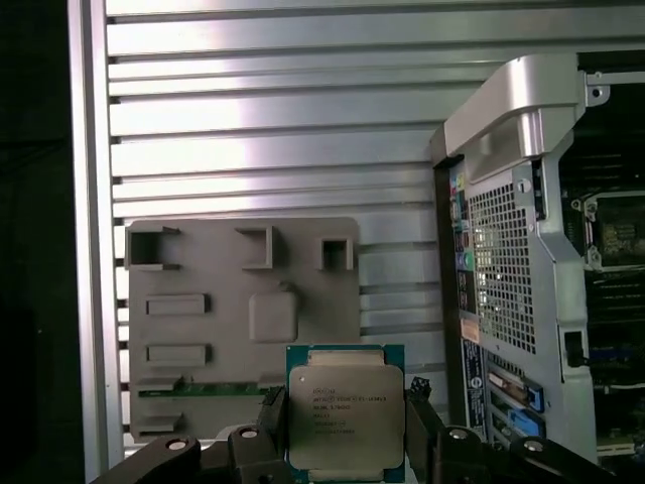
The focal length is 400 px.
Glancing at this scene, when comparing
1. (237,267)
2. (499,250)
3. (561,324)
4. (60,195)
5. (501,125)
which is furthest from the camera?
(60,195)

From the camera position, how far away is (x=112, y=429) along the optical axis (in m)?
0.379

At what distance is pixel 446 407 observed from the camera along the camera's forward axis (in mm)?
385

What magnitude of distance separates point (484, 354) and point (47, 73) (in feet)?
4.745

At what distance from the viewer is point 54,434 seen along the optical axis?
46.63 inches

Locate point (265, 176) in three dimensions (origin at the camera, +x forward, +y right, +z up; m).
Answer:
(0.390, -0.054, 0.069)

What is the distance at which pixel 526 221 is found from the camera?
0.247 metres

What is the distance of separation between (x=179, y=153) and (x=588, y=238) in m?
0.398

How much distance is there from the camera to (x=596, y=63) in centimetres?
22.5

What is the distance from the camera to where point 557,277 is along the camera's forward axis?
221 mm

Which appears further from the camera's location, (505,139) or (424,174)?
(424,174)

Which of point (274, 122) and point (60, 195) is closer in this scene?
point (274, 122)

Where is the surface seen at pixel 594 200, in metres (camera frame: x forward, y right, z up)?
(0.375, 0.259, 0.045)

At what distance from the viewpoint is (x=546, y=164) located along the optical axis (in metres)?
0.238

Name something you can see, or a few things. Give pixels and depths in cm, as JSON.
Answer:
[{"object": "cpu", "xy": [347, 414], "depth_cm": 14.7}]

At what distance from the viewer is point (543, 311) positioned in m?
0.234

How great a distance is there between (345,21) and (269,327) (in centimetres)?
31.7

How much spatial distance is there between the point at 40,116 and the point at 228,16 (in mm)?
1133
